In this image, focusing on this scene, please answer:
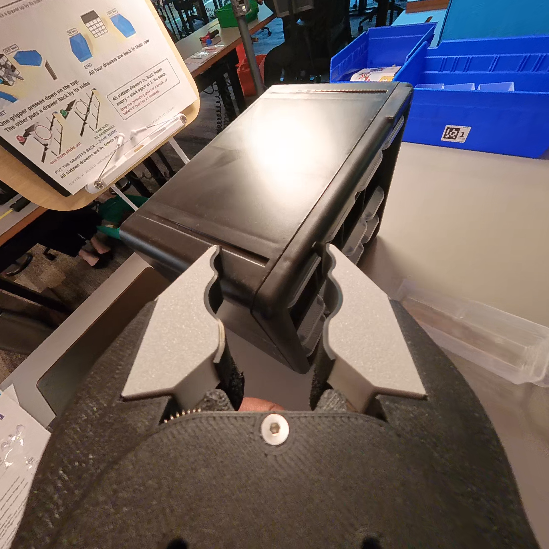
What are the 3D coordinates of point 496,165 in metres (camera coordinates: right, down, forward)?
(0.402, -0.198, 0.418)

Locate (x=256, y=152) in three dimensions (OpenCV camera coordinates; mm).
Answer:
(-16, -109, 206)

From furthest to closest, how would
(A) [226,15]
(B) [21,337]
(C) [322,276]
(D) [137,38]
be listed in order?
(A) [226,15] → (B) [21,337] → (D) [137,38] → (C) [322,276]

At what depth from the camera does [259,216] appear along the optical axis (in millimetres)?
162

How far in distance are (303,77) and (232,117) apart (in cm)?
72.8

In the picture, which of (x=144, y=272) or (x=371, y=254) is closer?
(x=371, y=254)

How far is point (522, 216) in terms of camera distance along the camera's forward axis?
1.162 feet

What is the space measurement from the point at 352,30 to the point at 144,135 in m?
4.128

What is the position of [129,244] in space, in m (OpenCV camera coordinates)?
(-0.121, -0.025, 0.192)

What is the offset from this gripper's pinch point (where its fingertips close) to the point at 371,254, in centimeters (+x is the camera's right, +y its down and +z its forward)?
(15.8, -1.6, 22.2)

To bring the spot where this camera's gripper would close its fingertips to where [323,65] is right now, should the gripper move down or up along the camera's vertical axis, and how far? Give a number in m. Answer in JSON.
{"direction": "up", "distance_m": 1.775}

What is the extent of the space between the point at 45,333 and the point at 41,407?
1.601 meters

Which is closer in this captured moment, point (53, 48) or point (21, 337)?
point (53, 48)

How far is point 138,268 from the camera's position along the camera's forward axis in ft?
1.542

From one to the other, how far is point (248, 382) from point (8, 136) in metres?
0.434

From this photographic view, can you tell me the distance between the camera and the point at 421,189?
16.75 inches

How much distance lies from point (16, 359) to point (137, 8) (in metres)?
2.134

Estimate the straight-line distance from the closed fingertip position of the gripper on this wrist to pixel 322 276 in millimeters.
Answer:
83

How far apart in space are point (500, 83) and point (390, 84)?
1.650 ft

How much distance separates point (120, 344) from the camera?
74mm

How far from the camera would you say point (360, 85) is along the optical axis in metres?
0.229

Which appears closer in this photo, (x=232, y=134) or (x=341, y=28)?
(x=232, y=134)

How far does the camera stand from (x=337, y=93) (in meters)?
0.230

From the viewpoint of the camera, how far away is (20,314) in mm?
1403

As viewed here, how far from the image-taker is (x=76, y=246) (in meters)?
1.548

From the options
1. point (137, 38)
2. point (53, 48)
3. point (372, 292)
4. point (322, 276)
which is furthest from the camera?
point (137, 38)

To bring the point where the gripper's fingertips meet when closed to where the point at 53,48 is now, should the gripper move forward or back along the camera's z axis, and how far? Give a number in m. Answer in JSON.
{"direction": "forward", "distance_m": 0.141}
